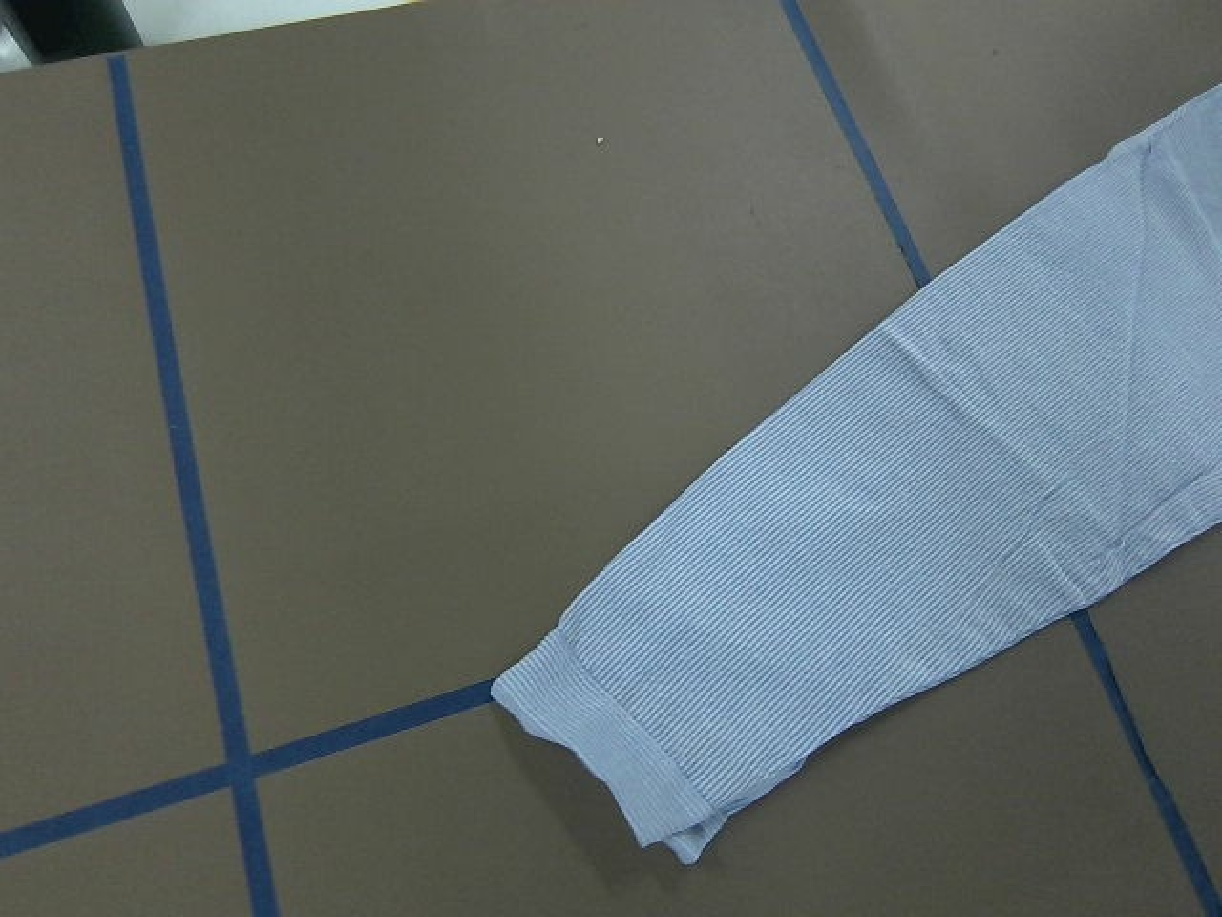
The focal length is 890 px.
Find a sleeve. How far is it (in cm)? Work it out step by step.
Position in the image: (1007, 449)
Edge pixels: (837, 363), (1030, 631)
Size in the image = sqrt((1030 - 837)**2 + (631 - 363)**2) = 330 px
Physical size ~ 16.6 cm
Depth = focal length * physical size / size in the image = 890 * 16.6 / 330 = 44.8 cm
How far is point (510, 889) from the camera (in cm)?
38.0
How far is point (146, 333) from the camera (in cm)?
44.3
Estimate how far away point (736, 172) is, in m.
0.513
